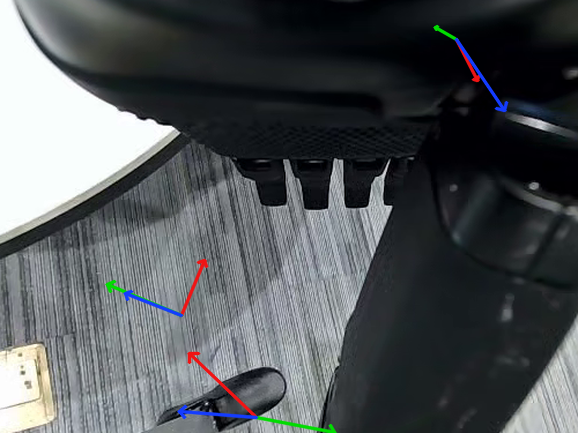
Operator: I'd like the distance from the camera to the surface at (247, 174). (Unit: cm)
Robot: about 13.1 centimetres
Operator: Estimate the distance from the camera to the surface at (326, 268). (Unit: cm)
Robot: about 65.6 centimetres
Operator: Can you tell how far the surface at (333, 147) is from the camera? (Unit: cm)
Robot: about 8.0 centimetres
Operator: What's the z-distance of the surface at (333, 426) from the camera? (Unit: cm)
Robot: about 7.3 centimetres
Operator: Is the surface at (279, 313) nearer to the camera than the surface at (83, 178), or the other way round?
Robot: the surface at (83, 178)
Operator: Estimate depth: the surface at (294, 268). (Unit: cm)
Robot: about 65.1 centimetres
